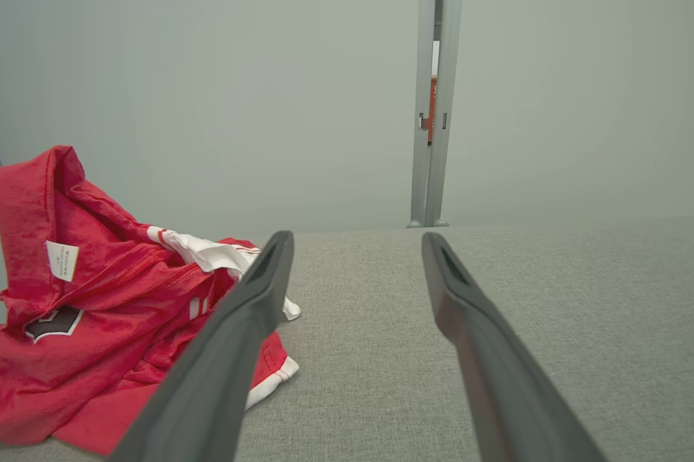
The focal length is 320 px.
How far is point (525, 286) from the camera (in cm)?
33.3
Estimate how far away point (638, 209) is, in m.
0.800
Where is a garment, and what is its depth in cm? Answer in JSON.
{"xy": [93, 327], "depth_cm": 24.1}
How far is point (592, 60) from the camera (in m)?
0.650
